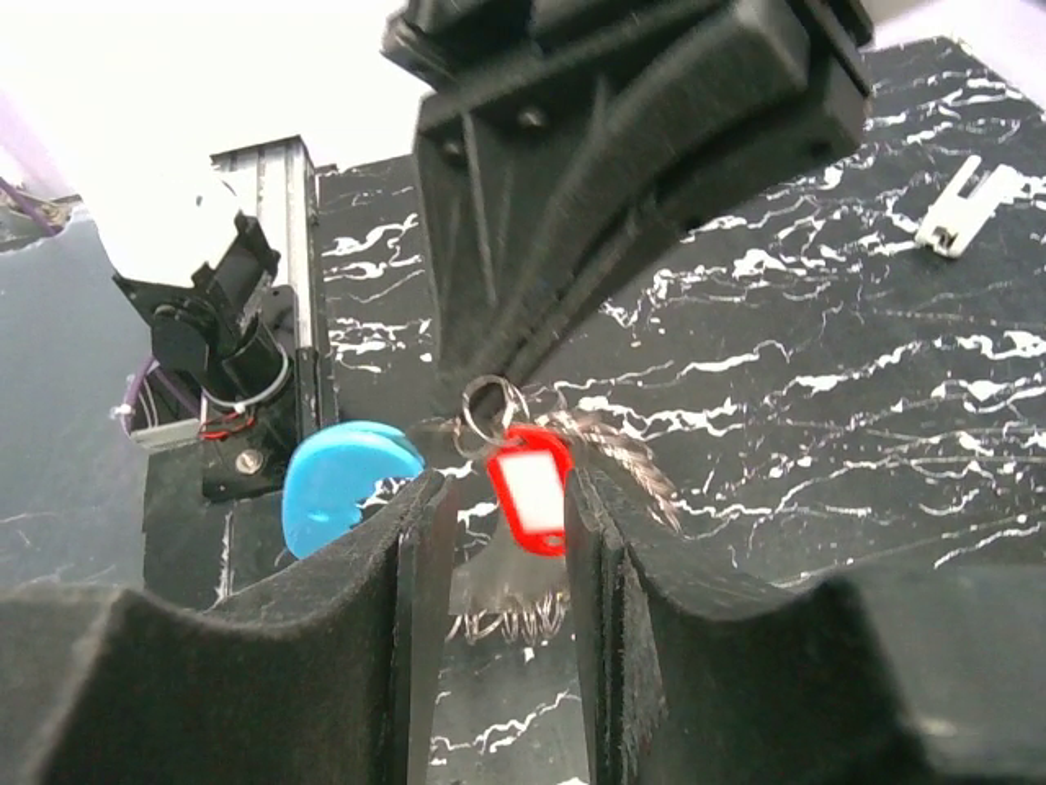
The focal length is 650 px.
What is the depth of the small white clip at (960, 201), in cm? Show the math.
Actual size: about 4.1 cm
Edges: (945, 190), (986, 222)
Size in the image = sqrt((986 - 945)^2 + (222 - 190)^2) = 52 px
Depth = focal length * actual size / size in the image = 650 * 4.1 / 52 = 51.2 cm
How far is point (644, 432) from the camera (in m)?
0.447
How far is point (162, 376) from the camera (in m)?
0.504
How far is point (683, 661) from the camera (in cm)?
6.3
